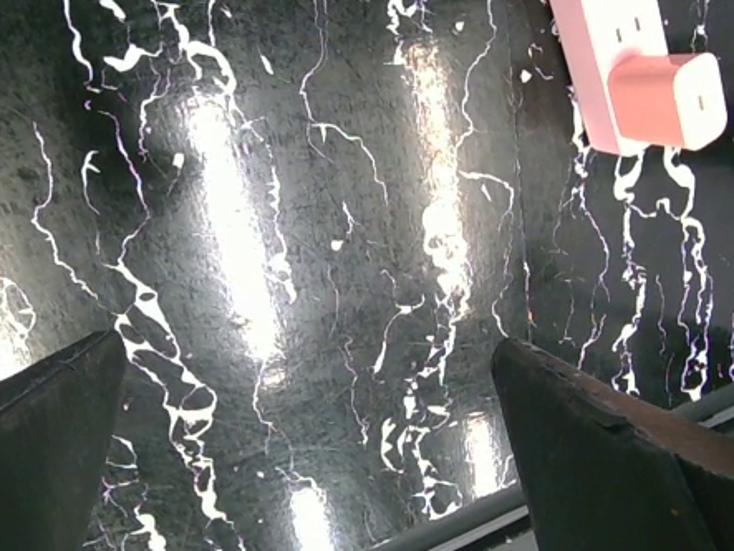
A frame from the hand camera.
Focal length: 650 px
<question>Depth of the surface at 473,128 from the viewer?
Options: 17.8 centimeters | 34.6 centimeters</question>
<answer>34.6 centimeters</answer>
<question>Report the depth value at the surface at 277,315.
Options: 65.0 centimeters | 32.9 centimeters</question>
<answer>32.9 centimeters</answer>
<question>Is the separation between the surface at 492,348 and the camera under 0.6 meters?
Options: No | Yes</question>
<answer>Yes</answer>
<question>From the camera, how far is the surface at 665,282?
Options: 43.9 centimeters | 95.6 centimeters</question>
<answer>43.9 centimeters</answer>
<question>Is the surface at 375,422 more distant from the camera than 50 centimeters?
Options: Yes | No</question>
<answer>No</answer>
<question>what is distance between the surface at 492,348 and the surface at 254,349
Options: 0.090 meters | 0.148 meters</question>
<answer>0.148 meters</answer>
